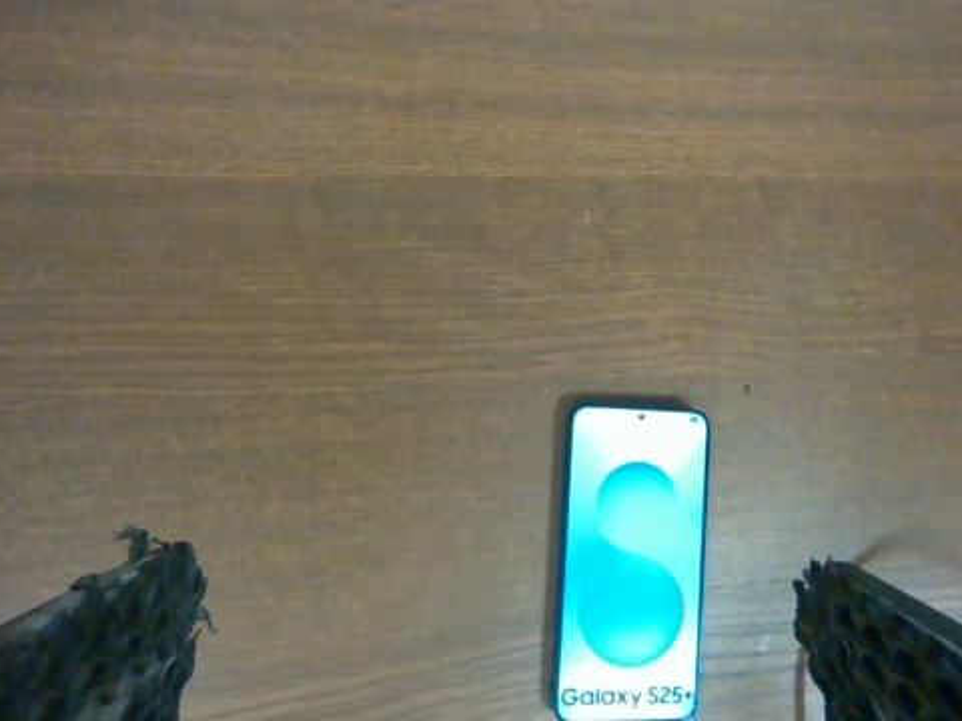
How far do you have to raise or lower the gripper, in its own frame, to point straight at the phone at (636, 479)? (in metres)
Move 0.128m down.
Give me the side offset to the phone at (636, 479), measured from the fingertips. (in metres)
Around 0.062m to the right.
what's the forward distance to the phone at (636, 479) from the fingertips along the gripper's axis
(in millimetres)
The phone at (636, 479) is 201mm ahead.
